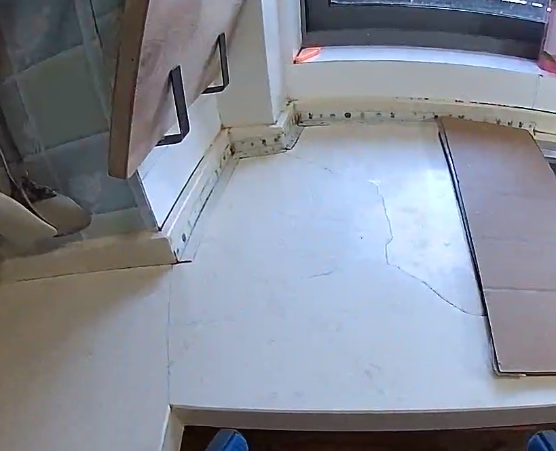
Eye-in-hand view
**How much is the distance from the surface at x=519, y=24 to the surface at x=117, y=218?
A. 37 cm
B. 80 cm**
B

**So which is further, the surface at x=519, y=24 or the surface at x=117, y=218?
A. the surface at x=519, y=24
B. the surface at x=117, y=218**
A

**From this vantage point, how far off is the surface at x=267, y=259?
A. 28 cm
B. 16 cm
C. 47 cm**
C

**What distance separates the surface at x=512, y=338 from the surface at x=267, y=259?
A. 14 cm
B. 27 cm
C. 53 cm**
B

